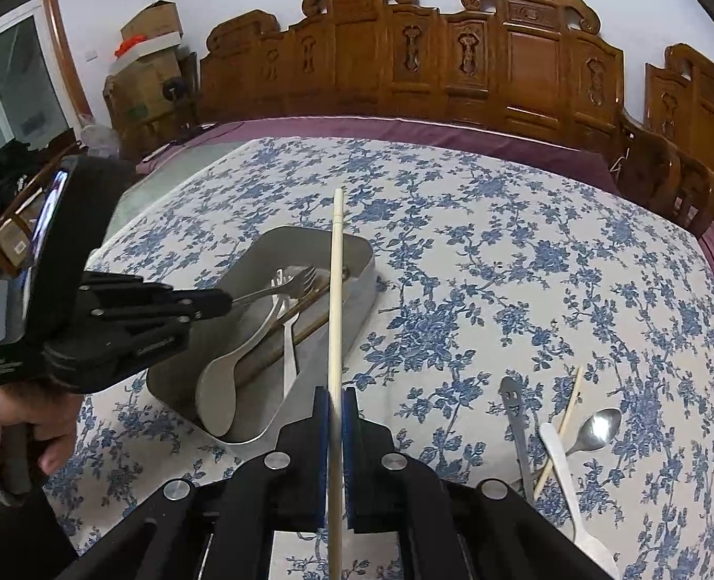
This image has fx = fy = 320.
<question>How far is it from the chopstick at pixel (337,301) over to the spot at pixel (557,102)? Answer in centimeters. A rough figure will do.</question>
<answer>Around 122 cm, point to point.</answer>
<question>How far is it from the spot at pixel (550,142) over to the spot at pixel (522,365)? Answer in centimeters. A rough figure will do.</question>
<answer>Around 106 cm, point to point.</answer>
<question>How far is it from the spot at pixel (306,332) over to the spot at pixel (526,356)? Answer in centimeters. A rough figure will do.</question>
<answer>Around 20 cm, point to point.</answer>
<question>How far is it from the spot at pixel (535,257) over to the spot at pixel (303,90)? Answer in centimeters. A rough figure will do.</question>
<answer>Around 138 cm, point to point.</answer>
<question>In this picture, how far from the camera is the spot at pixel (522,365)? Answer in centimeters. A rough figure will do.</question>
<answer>About 24 cm.</answer>
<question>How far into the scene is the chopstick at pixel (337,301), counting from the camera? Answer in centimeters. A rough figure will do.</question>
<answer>Maybe 14 cm.</answer>
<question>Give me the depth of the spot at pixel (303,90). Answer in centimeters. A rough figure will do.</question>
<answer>Roughly 129 cm.</answer>
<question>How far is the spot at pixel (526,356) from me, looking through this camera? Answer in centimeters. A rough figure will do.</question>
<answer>Somewhere near 25 cm.</answer>
